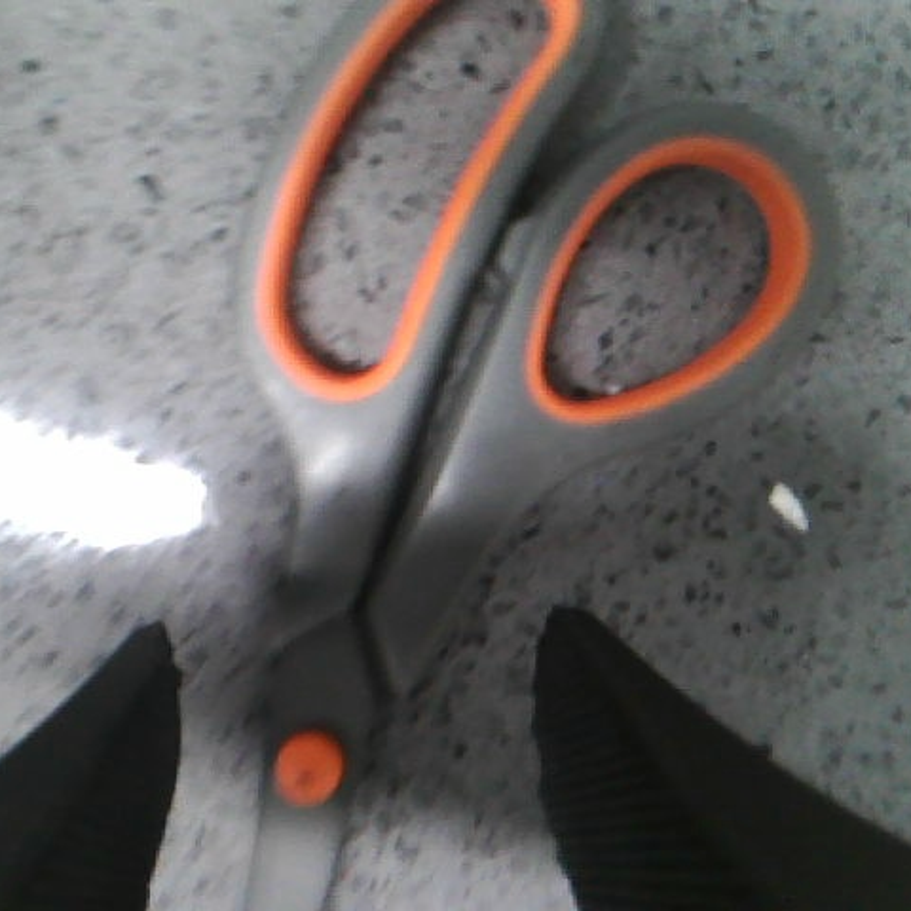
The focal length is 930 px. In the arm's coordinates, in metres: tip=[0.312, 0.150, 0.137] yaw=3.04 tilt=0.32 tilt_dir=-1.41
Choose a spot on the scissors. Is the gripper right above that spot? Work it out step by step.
Scissors: at (397, 520)
Where the gripper would land: (378, 646)
Gap right in the picture ≈ 0.003 m
Gap up in the picture ≈ 0.018 m
Picture right, in the arm's axes = (cos(yaw), sin(yaw)) = (cos(3.04), sin(3.04)) = (-0.995, 0.101)
Picture up, in the arm's axes = (-sin(yaw), cos(yaw)) = (-0.101, -0.995)
Move = gap right × picture right + gap up × picture up = 0.003 × (-0.995, 0.101) + 0.018 × (-0.101, -0.995) = (-0.005, -0.018) m
Goal = tip + move = (0.312, 0.150) + (-0.005, -0.018) = (0.307, 0.132) m
Length of the move = √((-0.005)² + (-0.018)²) = 0.019 m
Lined up (within 0.02 m)? 0.019 < 0.02, so yes
